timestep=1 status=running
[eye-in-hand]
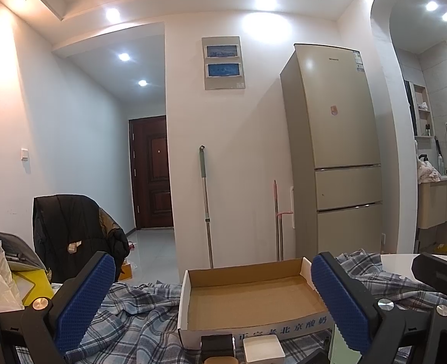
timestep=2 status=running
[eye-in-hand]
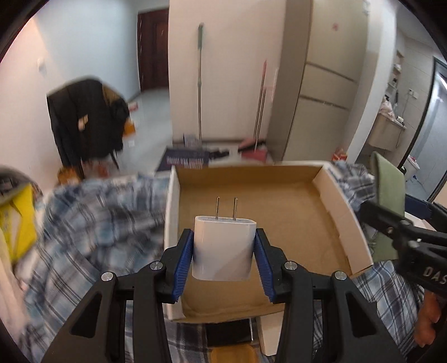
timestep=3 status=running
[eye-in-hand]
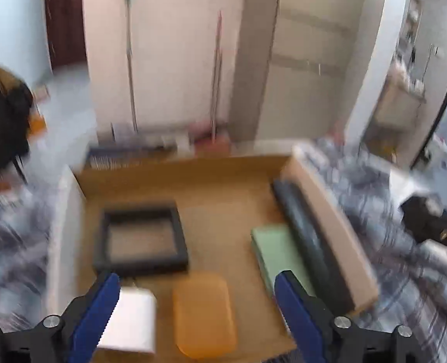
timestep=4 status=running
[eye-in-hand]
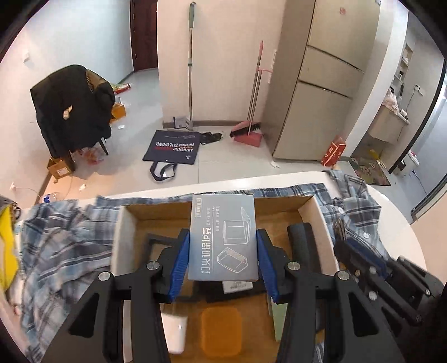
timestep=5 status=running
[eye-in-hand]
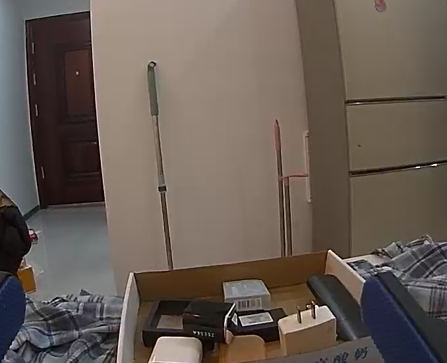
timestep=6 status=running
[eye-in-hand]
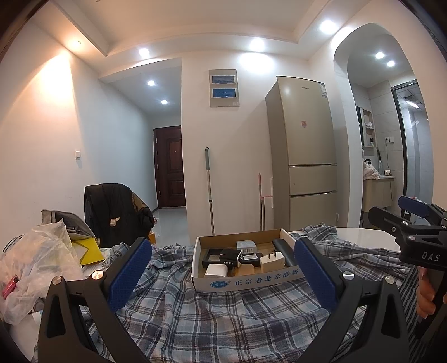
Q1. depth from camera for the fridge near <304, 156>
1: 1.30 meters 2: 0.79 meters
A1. 1: 1.30 meters

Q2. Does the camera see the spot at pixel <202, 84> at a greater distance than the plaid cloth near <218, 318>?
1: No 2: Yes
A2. 2: Yes

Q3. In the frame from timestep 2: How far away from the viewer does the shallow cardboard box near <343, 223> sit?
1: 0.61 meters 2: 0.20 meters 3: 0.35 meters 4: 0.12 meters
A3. 2: 0.20 meters

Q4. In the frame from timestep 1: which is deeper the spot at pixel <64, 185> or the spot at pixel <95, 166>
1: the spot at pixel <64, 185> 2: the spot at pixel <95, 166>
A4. 2: the spot at pixel <95, 166>

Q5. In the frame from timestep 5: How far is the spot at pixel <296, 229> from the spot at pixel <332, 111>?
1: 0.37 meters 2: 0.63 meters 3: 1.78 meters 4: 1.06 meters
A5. 2: 0.63 meters

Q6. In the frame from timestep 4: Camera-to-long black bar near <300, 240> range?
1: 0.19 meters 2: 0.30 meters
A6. 1: 0.19 meters

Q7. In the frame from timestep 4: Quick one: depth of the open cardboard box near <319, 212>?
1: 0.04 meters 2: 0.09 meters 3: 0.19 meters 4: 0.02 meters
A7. 3: 0.19 meters

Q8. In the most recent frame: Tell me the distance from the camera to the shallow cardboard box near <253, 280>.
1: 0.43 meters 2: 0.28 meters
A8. 2: 0.28 meters

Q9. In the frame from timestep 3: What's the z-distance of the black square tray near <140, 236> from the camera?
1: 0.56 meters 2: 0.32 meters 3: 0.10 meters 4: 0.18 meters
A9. 4: 0.18 meters

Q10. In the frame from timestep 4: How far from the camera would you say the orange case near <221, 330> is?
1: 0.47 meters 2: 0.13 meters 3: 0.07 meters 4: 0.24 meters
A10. 2: 0.13 meters

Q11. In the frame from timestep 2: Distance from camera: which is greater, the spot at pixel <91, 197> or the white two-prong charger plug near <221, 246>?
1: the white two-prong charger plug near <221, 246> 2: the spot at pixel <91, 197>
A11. 2: the spot at pixel <91, 197>

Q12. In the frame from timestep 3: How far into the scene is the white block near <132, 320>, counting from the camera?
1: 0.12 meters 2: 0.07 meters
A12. 1: 0.12 meters

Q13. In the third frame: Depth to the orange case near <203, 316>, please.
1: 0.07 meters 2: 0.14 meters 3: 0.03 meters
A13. 2: 0.14 meters

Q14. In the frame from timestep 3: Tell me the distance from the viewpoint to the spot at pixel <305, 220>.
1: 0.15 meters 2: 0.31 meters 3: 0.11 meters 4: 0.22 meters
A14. 4: 0.22 meters

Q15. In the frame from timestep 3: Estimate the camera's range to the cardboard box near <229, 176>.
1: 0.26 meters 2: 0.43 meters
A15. 1: 0.26 meters

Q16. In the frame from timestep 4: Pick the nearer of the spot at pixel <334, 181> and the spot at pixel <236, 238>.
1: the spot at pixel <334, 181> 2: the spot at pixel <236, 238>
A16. 2: the spot at pixel <236, 238>

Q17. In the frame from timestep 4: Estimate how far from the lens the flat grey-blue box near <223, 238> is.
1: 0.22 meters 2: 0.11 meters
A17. 2: 0.11 meters

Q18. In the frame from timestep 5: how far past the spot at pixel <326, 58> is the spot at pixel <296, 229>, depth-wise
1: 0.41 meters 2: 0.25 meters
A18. 1: 0.41 meters

